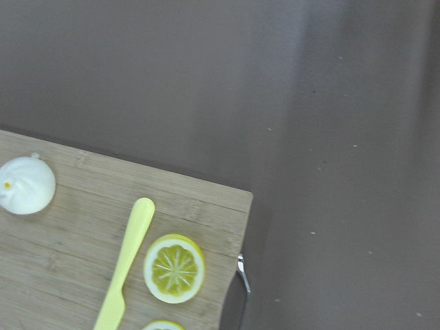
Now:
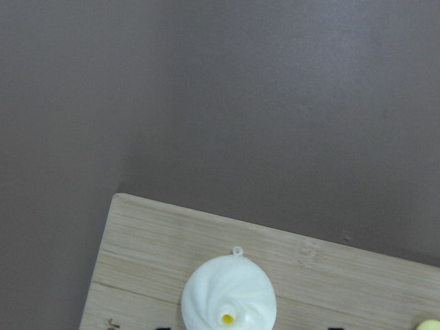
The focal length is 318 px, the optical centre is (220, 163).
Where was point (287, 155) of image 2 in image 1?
[84, 100]
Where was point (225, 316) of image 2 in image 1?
[5, 183]
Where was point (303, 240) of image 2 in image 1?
[78, 151]
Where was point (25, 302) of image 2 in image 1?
out of view
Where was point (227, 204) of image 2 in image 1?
[46, 132]
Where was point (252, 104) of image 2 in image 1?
[66, 68]
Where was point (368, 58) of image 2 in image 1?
[138, 37]
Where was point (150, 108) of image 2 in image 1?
[5, 72]
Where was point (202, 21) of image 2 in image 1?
[40, 15]
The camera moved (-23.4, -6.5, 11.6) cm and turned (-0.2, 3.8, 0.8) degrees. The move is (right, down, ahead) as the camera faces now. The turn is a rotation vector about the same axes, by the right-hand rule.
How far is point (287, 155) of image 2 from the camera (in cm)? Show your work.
Match in image 1: (84, 100)
Lens distortion: small
With the camera's turn undone = (84, 100) rotated by (0.2, -3.8, -0.8) degrees = (57, 99)
Shift in x = 57 - 287 = -230 px
Pixels from centre = 57 - 220 = -163 px
Depth = (focal length * move right - pixels from centre * move ahead) / shift = (318 * (-23.4) - (-163) * 11.6) / (-230) = (-7441.2 - (-1890.8)) / (-230) = -5550.4 / (-230) = 24.1 cm
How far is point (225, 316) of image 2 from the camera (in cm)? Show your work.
Match in image 1: (5, 183)
Lens distortion: small
With the camera's turn undone = (5, 183) rotated by (0.2, -3.8, -0.8) degrees = (-27, 186)
Shift in x = -27 - 225 = -252 px
Pixels from centre = -27 - 220 = -247 px
Depth = (focal length * move right - pixels from centre * move ahead) / shift = (318 * (-23.4) - (-247) * 11.6) / (-252) = (-7441.2 - (-2865.2)) / (-252) = -4576 / (-252) = 18.2 cm
